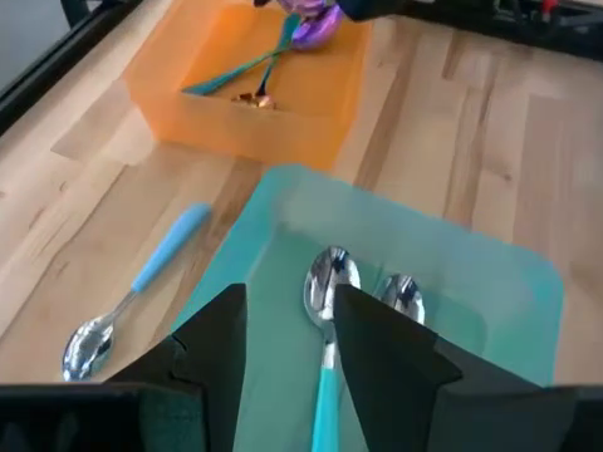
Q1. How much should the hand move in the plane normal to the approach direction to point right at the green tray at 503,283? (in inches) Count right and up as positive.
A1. 5.8, -2.5

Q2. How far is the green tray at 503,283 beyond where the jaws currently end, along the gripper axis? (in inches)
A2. 5.3

